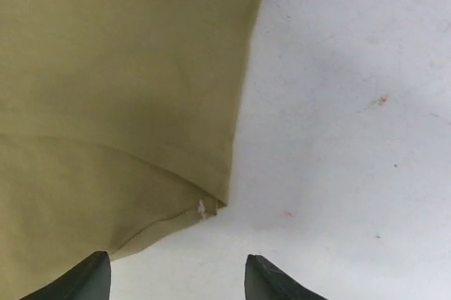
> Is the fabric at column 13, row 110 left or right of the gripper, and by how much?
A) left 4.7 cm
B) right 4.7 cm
A) left 4.7 cm
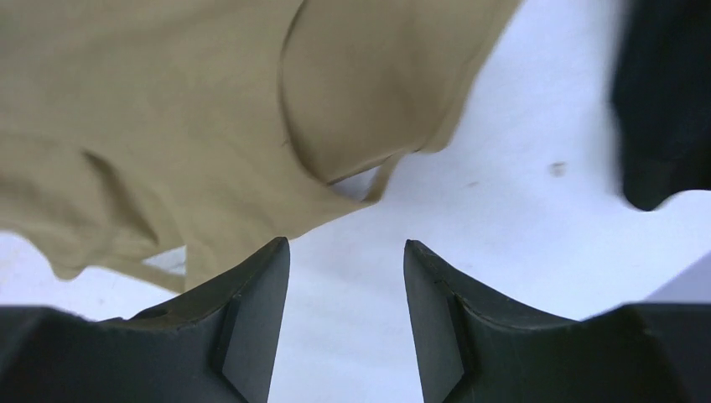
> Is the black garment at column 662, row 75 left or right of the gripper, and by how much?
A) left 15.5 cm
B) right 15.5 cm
B) right 15.5 cm
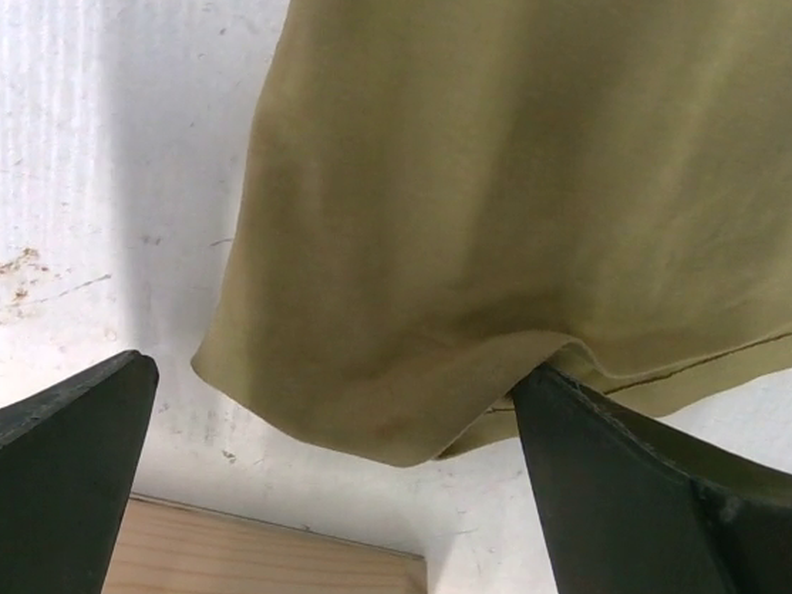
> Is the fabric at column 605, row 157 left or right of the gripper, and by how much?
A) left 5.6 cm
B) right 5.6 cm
B) right 5.6 cm
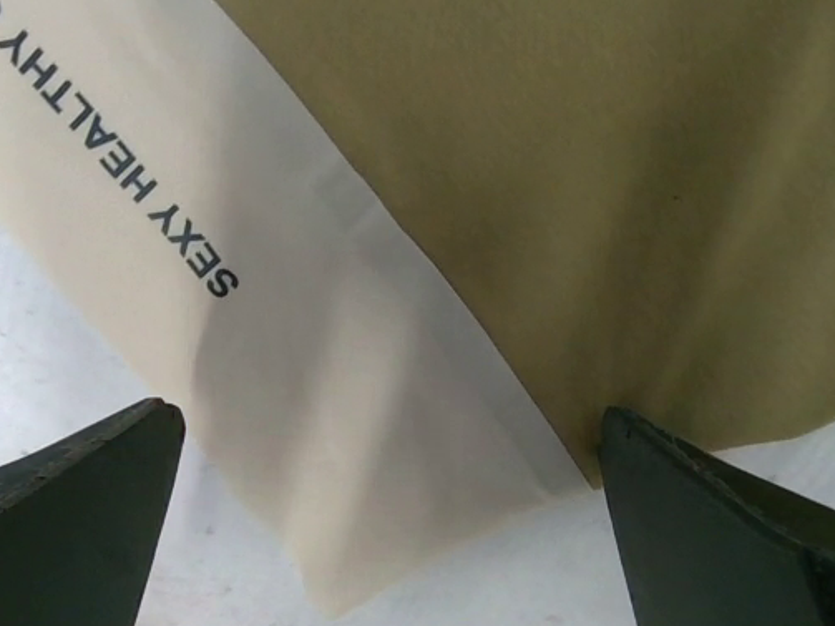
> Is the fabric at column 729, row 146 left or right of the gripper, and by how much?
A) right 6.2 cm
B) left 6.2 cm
A) right 6.2 cm
